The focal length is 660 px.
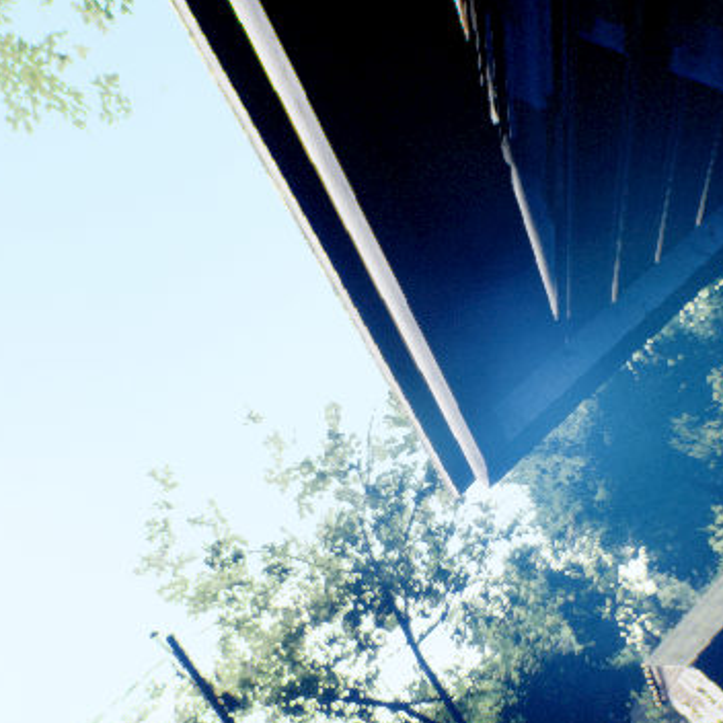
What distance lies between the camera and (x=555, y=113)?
1.66m

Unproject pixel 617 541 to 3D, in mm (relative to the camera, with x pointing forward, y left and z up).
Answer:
(58957, -24904, -17289)

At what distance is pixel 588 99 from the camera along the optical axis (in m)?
1.65

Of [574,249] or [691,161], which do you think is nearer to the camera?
[574,249]

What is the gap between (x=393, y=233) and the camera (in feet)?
5.47

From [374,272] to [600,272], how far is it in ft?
2.76

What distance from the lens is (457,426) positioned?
6.69ft

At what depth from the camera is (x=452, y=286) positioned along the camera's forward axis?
1957 mm

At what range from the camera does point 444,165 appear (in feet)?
6.03

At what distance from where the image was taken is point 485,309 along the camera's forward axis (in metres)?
2.04

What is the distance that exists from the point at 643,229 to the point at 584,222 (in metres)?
0.39

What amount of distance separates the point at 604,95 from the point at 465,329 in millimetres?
718

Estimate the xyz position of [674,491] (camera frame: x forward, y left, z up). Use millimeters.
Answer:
(62401, -32284, -13248)

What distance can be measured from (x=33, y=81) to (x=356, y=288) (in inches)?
458

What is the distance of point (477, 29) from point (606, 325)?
1041mm

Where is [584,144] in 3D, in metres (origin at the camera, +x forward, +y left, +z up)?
(1.74, -0.59, 0.55)

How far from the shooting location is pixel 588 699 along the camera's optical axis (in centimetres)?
5792

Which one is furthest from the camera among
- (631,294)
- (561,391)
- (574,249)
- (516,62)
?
(631,294)

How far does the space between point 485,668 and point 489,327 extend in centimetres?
6993

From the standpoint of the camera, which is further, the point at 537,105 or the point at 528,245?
the point at 528,245

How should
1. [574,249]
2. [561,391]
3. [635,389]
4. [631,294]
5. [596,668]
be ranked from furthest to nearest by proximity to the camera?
[635,389]
[596,668]
[631,294]
[561,391]
[574,249]

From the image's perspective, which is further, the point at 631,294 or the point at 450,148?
the point at 631,294

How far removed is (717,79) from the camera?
1.25 m
